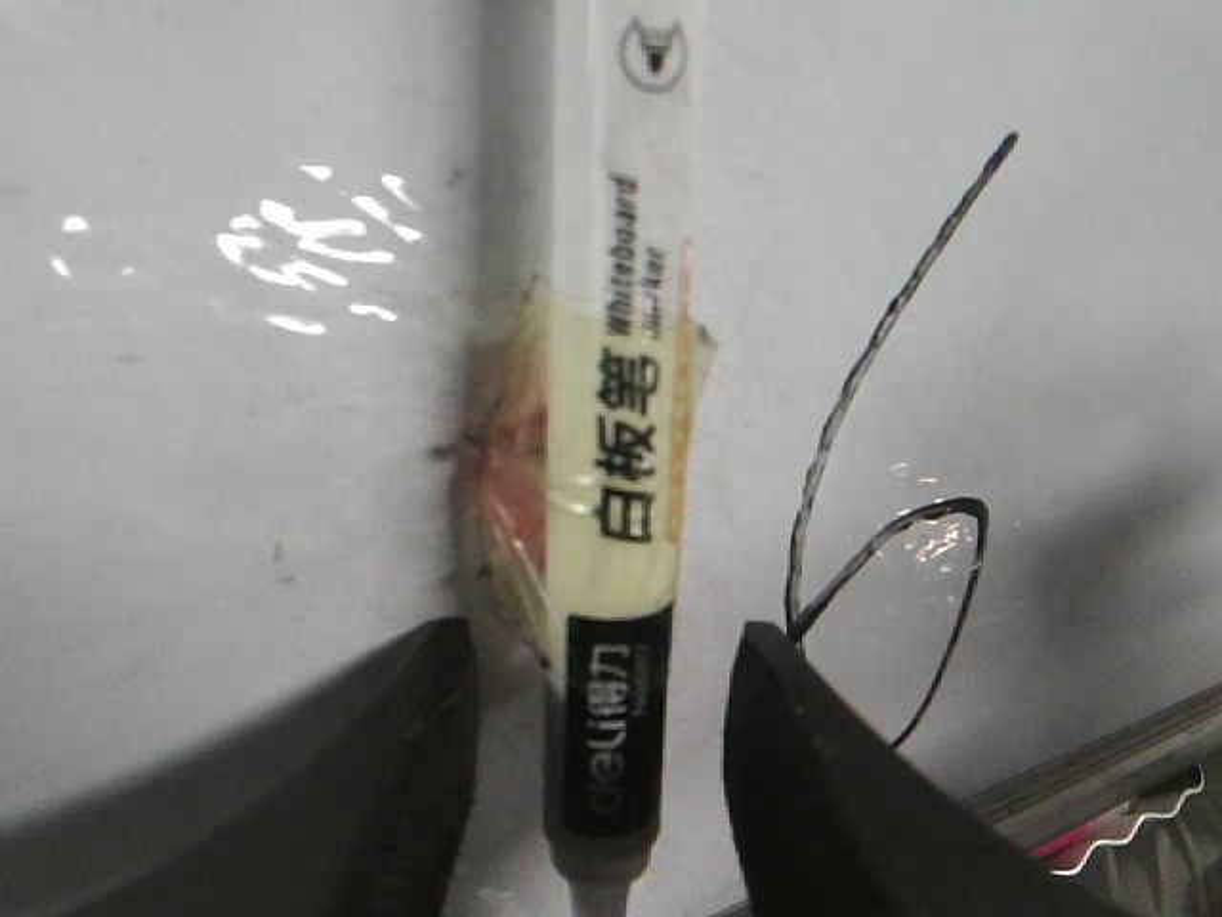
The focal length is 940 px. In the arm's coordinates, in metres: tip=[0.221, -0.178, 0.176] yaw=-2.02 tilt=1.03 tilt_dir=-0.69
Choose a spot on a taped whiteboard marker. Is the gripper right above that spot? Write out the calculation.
Taped whiteboard marker: pixel (621, 480)
Where the gripper would land: (608, 688)
Error right in the picture ≈ -0.011 m
Error up in the picture ≈ 0.013 m
Picture right, in the arm's axes = (cos(yaw), sin(yaw)) = (cos(-2.02), sin(-2.02)) = (-0.434, -0.901)
Picture up, in the arm's axes = (-sin(yaw), cos(yaw)) = (0.901, -0.434)
Move = error right · picture right + error up · picture up = -0.011 · (-0.434, -0.901) + 0.013 · (0.901, -0.434) = (0.016, 0.004) m
Target = tip + move = (0.221, -0.178) + (0.016, 0.004) = (0.237, -0.174) m
Length of the move = √(0.016² + 0.004²) = 0.016 m
Lined up (within 0.02 m)? 0.016 < 0.02, so yes
